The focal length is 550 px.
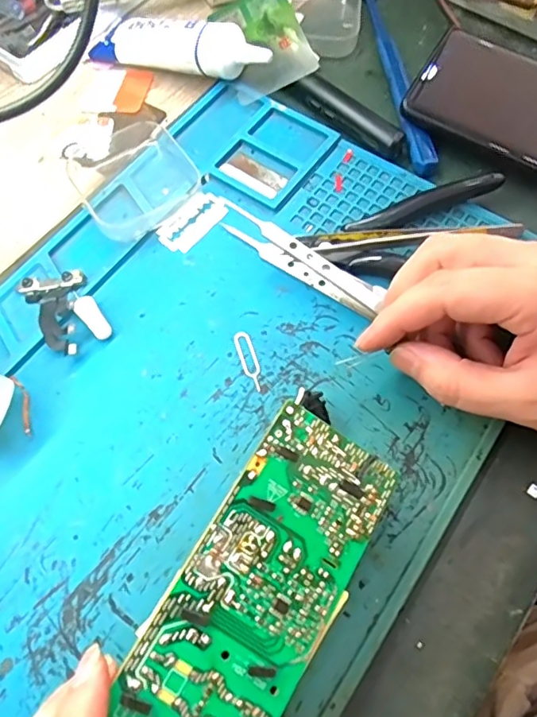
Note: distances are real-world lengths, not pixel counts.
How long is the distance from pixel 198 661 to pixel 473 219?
0.26m

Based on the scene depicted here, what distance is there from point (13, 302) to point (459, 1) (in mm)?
366

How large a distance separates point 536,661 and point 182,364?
338 mm

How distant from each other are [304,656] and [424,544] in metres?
0.07

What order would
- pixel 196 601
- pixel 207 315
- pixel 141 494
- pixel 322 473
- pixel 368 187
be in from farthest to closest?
pixel 368 187, pixel 207 315, pixel 141 494, pixel 322 473, pixel 196 601

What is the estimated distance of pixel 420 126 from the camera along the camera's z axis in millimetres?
323

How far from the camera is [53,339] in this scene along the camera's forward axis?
0.898 feet

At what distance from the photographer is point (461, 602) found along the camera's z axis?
0.747ft

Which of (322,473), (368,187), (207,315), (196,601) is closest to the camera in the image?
(196,601)

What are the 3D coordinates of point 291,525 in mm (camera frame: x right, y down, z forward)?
(9, 64, 210)

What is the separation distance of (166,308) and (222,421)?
0.230ft

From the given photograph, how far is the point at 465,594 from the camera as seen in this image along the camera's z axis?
22.9cm

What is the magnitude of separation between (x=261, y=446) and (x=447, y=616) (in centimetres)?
10.5

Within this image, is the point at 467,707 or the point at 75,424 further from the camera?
the point at 75,424

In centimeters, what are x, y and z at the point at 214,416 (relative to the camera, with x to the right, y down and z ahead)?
(-2.6, 2.8, 26.1)

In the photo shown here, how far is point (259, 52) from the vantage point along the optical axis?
1.069 feet

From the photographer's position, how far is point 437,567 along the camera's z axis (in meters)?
0.23

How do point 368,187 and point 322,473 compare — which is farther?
point 368,187

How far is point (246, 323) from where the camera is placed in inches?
11.10

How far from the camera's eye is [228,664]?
19.2cm

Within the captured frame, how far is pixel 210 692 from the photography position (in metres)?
0.19

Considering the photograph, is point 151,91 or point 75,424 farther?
point 151,91

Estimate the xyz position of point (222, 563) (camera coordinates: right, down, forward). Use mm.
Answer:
(-17, 75, 201)
